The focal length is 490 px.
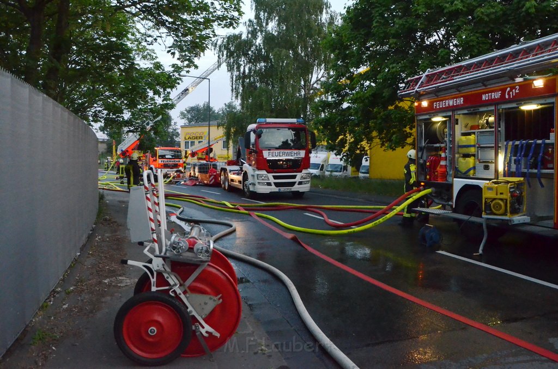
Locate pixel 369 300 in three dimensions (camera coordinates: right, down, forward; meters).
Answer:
(1.08, 1.39, 5.90)

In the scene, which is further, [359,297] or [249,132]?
[249,132]

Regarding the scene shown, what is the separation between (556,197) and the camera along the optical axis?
7.63 metres

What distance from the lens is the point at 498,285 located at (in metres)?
6.44

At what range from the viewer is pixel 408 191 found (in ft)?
37.9

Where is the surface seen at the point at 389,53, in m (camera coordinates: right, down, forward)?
(3.87, -4.57, 17.19)

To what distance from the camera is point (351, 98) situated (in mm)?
18453

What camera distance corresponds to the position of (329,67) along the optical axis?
66.3 feet

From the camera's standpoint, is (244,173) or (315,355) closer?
(315,355)

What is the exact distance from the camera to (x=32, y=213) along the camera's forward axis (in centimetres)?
473

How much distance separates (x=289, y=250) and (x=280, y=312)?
353 cm

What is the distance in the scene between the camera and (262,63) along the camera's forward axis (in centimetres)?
3425

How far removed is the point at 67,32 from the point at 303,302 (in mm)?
10316

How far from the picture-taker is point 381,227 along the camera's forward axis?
1177 cm

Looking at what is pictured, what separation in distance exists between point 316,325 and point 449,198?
6.39m

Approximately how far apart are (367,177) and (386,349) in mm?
29626

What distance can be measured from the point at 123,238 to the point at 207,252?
6.48 m

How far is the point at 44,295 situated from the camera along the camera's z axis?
17.0 ft

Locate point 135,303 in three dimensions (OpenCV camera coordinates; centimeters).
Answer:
(-111, 93, 383)

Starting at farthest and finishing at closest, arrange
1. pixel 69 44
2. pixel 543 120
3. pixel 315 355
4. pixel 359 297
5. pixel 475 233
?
1. pixel 69 44
2. pixel 475 233
3. pixel 543 120
4. pixel 359 297
5. pixel 315 355

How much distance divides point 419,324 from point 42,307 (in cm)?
388

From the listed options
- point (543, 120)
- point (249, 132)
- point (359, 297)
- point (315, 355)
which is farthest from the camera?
point (249, 132)
